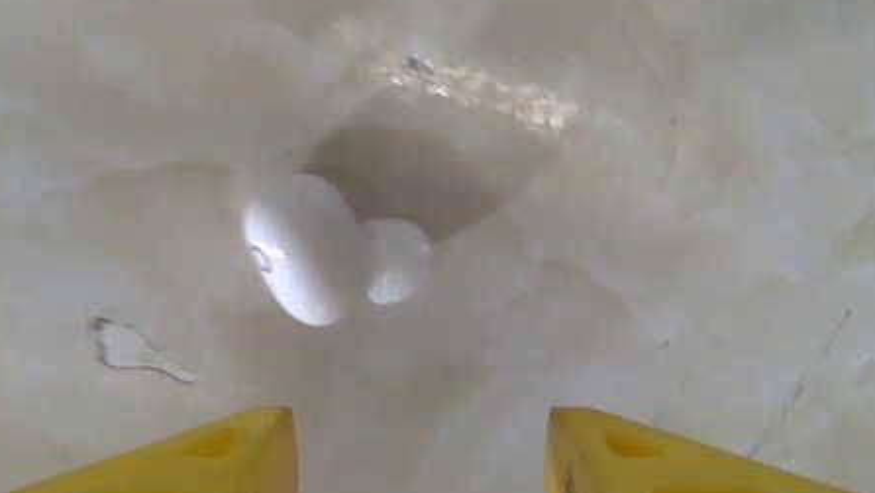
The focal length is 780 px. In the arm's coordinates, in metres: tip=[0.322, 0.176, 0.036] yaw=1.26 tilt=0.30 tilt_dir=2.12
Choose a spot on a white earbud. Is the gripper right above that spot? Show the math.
White earbud: at (324, 262)
Spot straight below the gripper: (383, 336)
Error right in the picture ≈ -0.010 m
Error up in the picture ≈ 0.018 m
Picture right, in the arm's axes = (cos(yaw), sin(yaw)) = (cos(1.26), sin(1.26)) = (0.306, 0.952)
Picture up, in the arm's axes = (-sin(yaw), cos(yaw)) = (-0.952, 0.306)
Move = error right × picture right + error up × picture up = -0.010 × (0.306, 0.952) + 0.018 × (-0.952, 0.306) = (-0.020, -0.004) m
Goal = tip + move = (0.322, 0.176) + (-0.020, -0.004) = (0.302, 0.172) m
Distance to move = √((-0.020)² + (-0.004)²) = 0.02040 m
Lined up (within 0.02 m)? 0.02040 ≥ 0.02, so no
